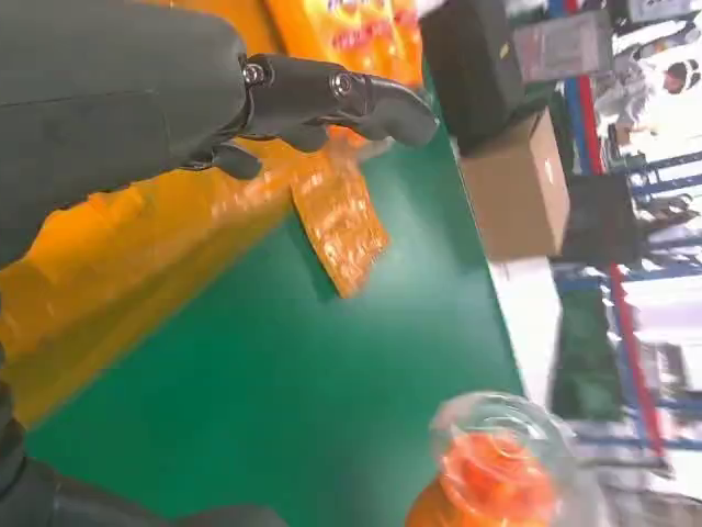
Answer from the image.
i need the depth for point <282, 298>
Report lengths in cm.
41.1 cm from the camera.
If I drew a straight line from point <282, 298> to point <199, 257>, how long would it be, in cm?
They're about 9.4 cm apart.
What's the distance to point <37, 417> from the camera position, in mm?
About 238 mm.
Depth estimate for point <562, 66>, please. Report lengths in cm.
Its depth is about 103.6 cm.
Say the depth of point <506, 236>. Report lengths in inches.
Around 34.9 in.
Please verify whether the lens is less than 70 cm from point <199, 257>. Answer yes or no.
Yes.
